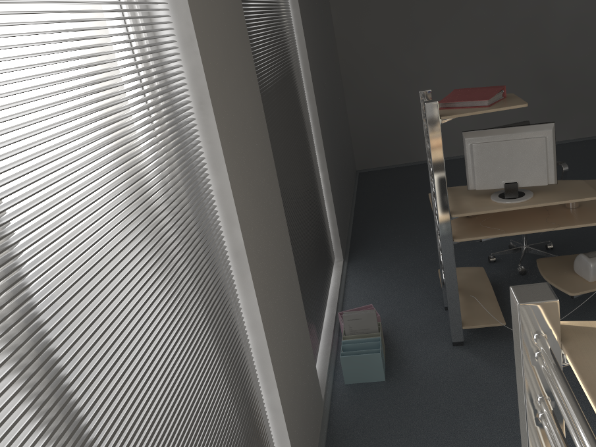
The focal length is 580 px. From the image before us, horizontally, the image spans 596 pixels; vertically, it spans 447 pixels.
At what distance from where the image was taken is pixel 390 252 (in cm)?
530

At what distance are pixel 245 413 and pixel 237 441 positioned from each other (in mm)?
144

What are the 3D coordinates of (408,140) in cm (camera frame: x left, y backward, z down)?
(-150, -786, -112)

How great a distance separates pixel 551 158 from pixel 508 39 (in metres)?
4.48

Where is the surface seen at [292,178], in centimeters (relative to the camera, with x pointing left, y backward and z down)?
(3, -369, -29)

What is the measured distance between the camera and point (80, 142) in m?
1.30

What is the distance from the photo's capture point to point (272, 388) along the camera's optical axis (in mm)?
2397

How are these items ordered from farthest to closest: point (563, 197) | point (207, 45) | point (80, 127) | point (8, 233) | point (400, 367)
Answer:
point (400, 367) → point (563, 197) → point (207, 45) → point (80, 127) → point (8, 233)

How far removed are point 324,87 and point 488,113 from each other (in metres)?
3.08

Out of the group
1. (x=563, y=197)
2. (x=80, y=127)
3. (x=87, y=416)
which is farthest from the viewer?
(x=563, y=197)

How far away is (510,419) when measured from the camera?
3.01m

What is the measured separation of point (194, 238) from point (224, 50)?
0.82 metres

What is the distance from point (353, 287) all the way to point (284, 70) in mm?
1861

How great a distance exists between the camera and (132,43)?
6.13ft

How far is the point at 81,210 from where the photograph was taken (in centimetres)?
124

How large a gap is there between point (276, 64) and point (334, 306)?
1841 millimetres

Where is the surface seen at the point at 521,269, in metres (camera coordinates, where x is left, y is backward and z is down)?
(-1.70, -4.41, 0.35)

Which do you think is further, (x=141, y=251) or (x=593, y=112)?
(x=593, y=112)

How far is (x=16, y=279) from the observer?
3.34 feet

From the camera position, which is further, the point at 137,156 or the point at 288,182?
the point at 288,182

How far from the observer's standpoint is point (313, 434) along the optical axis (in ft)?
9.79

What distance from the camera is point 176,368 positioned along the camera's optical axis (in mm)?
1611

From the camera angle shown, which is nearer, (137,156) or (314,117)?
(137,156)
